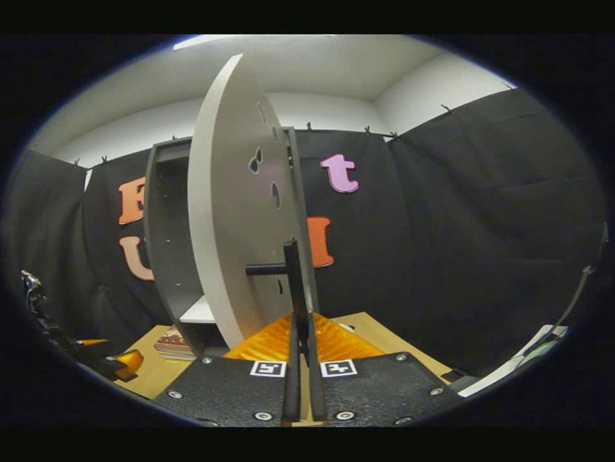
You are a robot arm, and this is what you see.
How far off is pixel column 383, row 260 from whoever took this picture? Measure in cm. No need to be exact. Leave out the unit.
119
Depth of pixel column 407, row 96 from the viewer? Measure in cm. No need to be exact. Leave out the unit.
116
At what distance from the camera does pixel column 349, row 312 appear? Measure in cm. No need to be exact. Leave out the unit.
119
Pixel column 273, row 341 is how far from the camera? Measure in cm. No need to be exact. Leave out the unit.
9
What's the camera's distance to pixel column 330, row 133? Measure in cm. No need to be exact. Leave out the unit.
113
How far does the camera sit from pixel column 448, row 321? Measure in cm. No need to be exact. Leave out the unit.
97
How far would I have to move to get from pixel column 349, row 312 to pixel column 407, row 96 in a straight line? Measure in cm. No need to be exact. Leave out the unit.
191
